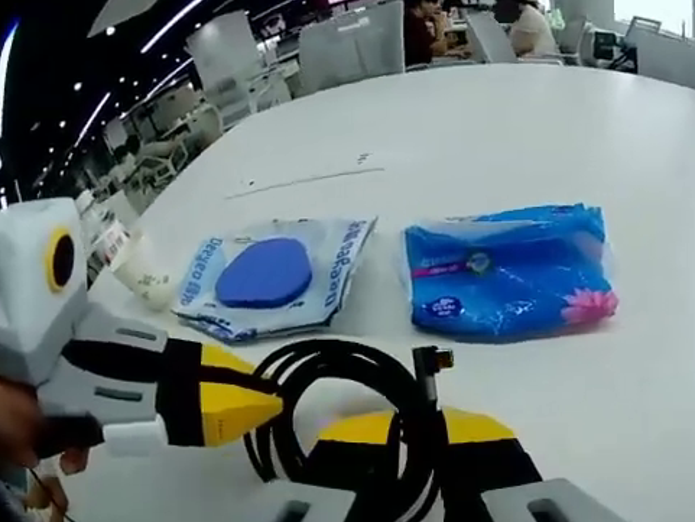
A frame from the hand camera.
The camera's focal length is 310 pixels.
I need to know which is nearer the camera, the blue tissue pack located at (509,269) or the spot at (649,130).

the blue tissue pack located at (509,269)

What is the distance between the camera and the spot at (409,96)?

~23.4 inches

How far is the spot at (292,265) from me, looking through this camera?

~11.1 inches

How much distance lies between the spot at (526,282) and the blue tissue pack located at (509,269), point to point?

~0.6 inches

Depth estimate for the spot at (526,282), please.

~6.4 inches

